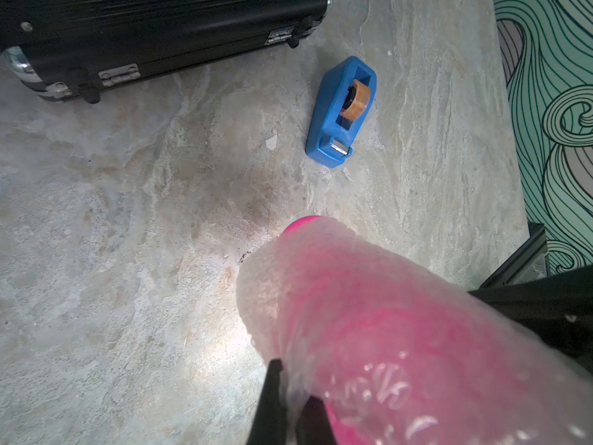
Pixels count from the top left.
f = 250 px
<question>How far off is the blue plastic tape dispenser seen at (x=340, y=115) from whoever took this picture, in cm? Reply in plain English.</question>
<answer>About 31.4 cm.</answer>
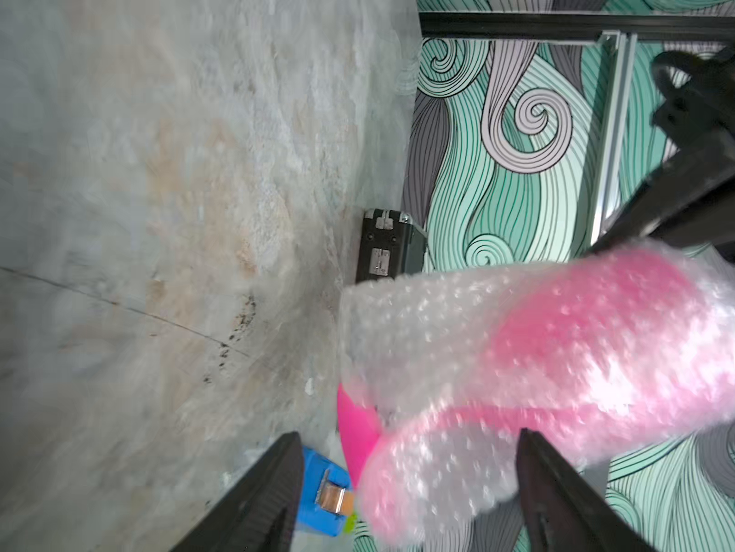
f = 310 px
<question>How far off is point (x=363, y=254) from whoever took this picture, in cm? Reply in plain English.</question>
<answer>About 41.8 cm.</answer>
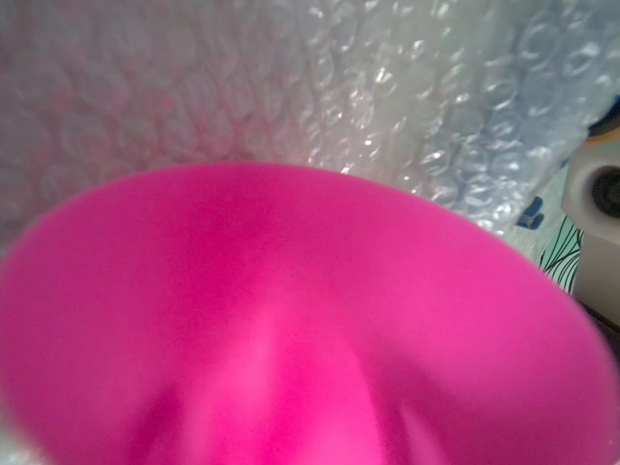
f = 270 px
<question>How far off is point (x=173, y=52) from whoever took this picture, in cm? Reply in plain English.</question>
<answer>About 5.9 cm.</answer>
